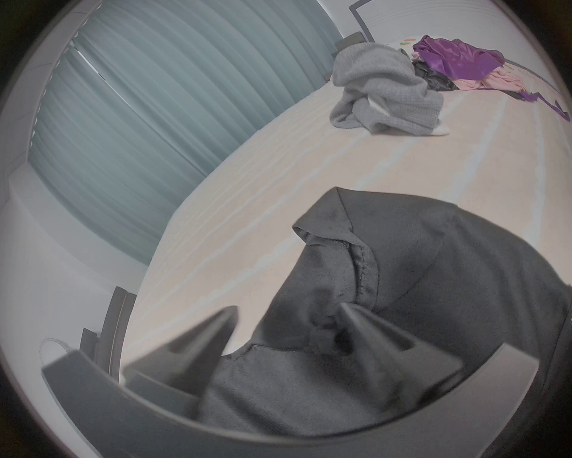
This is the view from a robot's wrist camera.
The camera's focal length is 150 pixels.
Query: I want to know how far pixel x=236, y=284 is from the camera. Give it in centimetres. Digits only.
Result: 17.2
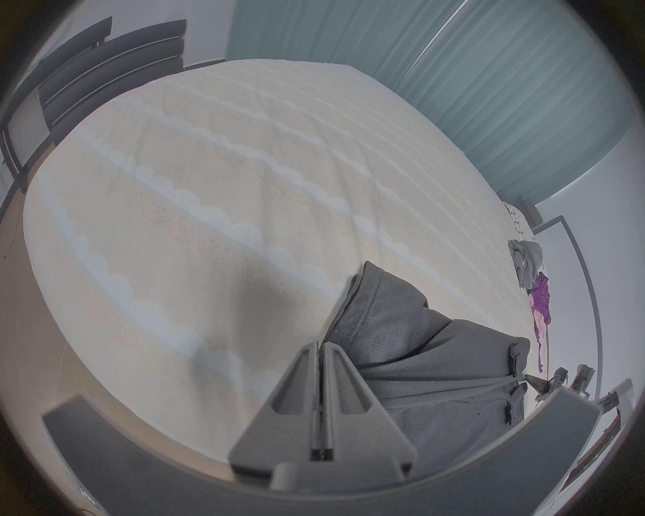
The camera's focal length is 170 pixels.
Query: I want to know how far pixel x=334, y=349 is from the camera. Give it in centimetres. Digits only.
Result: 8.3
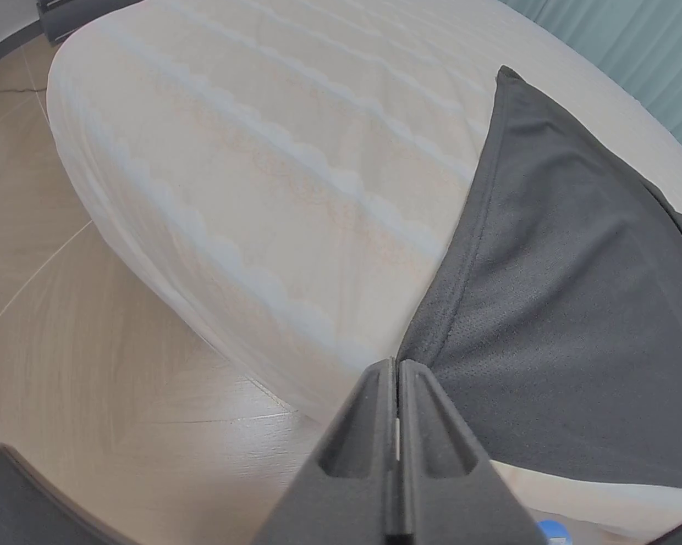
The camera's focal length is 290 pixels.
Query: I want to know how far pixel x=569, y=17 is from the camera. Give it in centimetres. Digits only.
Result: 73.5
